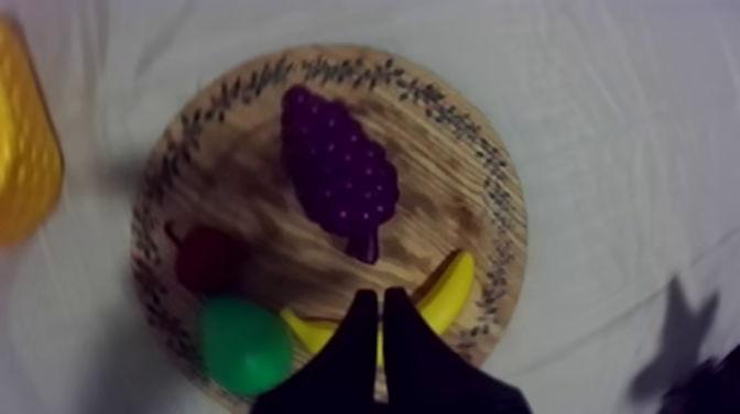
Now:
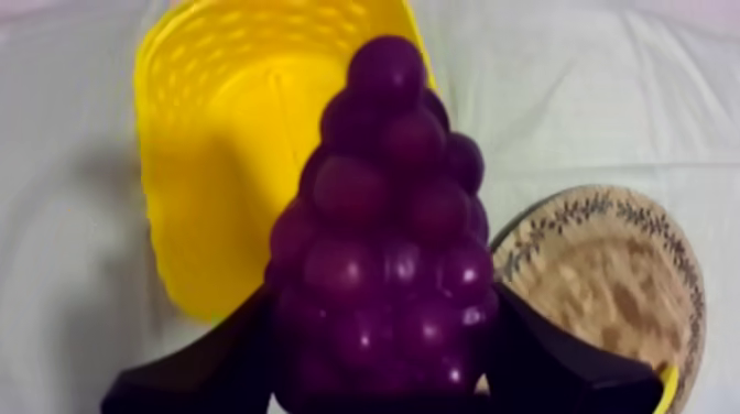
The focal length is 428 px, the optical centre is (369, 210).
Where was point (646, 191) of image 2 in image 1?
[364, 36]
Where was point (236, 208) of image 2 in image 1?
out of view
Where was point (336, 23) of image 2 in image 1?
out of view
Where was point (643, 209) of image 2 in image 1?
[351, 59]
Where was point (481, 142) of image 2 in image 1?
[130, 56]
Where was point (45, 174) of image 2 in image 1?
out of view
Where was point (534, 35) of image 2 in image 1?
out of view
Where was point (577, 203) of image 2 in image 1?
[240, 79]
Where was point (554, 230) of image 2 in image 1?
[214, 119]
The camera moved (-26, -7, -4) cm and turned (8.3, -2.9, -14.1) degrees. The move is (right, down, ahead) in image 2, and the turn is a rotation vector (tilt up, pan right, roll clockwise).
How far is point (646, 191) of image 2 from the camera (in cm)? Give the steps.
Same point in image 1: (364, 36)
Lens distortion: too large to triangulate
Depth ≈ 39.4 cm
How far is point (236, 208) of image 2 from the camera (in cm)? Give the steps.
Same point in image 1: out of view, so can't triangulate
Depth ≈ 33.7 cm
